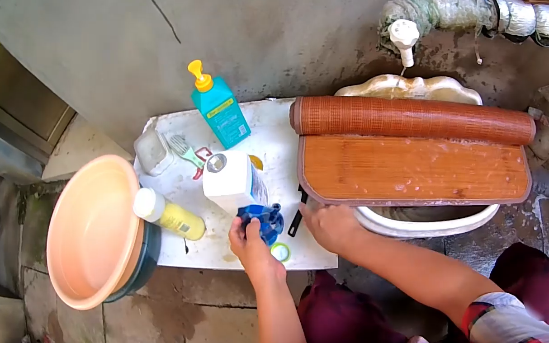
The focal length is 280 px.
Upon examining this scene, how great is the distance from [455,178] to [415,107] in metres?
0.186

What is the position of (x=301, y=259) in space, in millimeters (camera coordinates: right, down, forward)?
(55, 187, 569)

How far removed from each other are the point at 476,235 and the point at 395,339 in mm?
695

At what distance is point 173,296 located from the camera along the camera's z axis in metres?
1.001

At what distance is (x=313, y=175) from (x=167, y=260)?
0.417m

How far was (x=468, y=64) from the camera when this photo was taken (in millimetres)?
531

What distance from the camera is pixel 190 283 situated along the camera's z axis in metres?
1.003

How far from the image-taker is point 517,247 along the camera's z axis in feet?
1.476

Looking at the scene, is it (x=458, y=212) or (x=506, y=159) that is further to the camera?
(x=458, y=212)

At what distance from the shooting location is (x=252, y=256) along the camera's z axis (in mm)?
400

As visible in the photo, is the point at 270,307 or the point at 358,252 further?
the point at 358,252

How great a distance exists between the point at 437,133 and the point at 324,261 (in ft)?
1.234

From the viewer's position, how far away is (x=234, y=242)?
0.457m

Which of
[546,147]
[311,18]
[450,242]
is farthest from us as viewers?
[450,242]

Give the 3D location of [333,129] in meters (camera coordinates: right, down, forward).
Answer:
(0.123, -0.091, 0.577)

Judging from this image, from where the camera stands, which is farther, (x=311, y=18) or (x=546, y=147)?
(x=546, y=147)

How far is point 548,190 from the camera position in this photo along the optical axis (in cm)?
80.2

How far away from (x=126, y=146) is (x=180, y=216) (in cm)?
64.9

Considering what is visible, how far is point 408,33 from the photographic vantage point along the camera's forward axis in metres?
0.327

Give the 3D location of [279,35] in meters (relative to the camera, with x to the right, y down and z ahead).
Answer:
(-0.002, -0.291, 0.548)

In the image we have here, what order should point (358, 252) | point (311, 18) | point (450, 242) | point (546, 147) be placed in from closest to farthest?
point (358, 252) < point (311, 18) < point (546, 147) < point (450, 242)

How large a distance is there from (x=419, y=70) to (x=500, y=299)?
558 mm

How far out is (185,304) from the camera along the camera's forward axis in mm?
975
